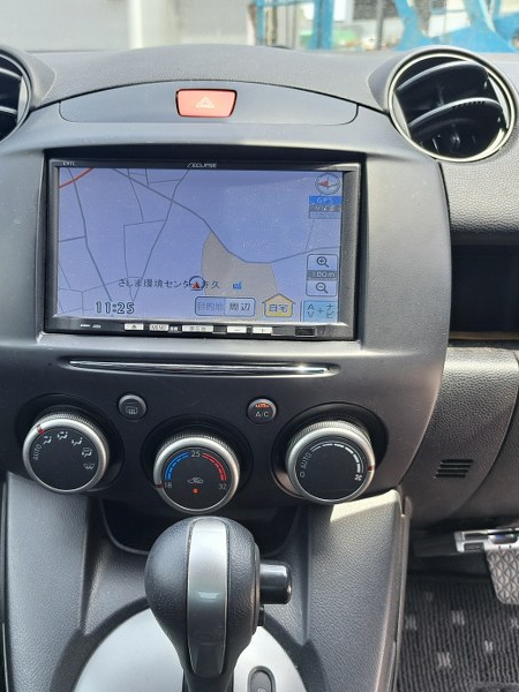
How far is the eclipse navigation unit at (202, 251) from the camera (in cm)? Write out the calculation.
Edges: (47, 245), (356, 253)
True size ≈ 17.3 cm
Apparent size = √((356 − 47)² + (253 − 245)²) = 309 px
Focal length ≈ 640 px
Distance from the camera = focal length × true size ÷ apparent size = 640 × 17.3 ÷ 309 = 35.8 cm
